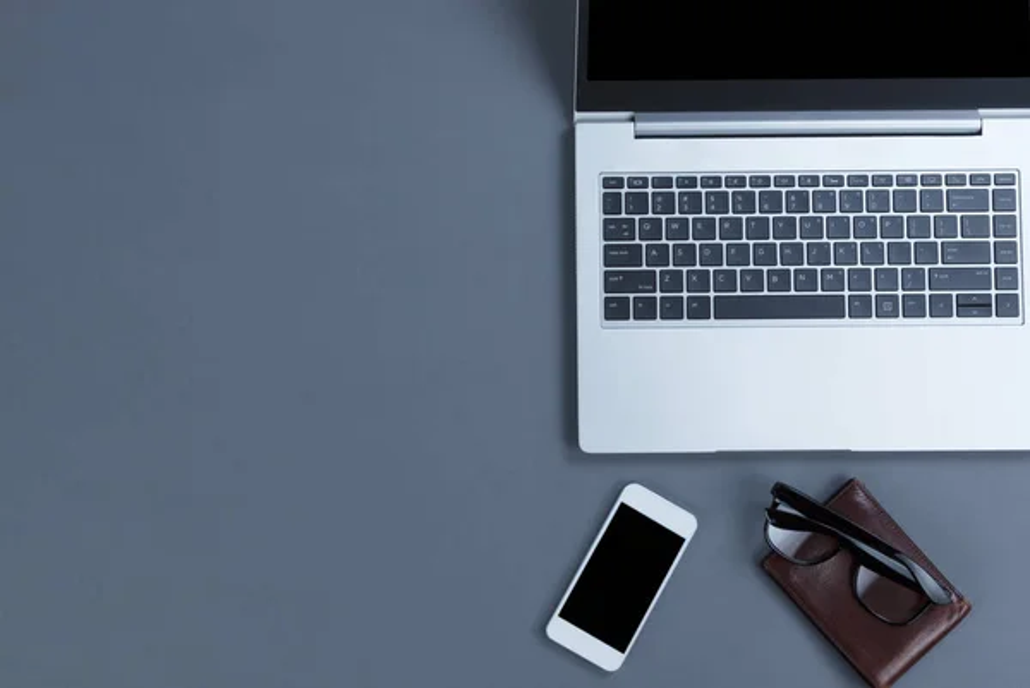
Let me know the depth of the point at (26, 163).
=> roughly 106.3 cm
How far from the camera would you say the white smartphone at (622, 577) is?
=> roughly 101.1 cm
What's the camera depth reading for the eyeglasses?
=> roughly 99.0 cm
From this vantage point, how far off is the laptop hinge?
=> roughly 101.0 cm
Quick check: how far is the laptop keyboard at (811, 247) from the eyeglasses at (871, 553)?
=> roughly 21.5 cm
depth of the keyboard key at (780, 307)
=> roughly 99.9 cm
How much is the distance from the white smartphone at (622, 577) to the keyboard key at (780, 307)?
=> roughly 21.8 cm
